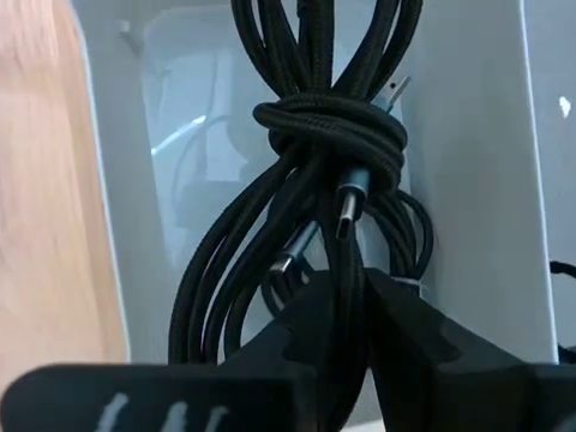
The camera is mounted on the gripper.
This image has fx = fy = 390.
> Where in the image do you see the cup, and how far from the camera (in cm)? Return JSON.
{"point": null, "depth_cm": null}
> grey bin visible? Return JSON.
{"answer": true}
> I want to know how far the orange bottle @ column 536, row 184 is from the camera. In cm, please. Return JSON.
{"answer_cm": null}
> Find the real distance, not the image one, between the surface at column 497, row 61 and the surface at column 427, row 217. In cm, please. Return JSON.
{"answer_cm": 7}
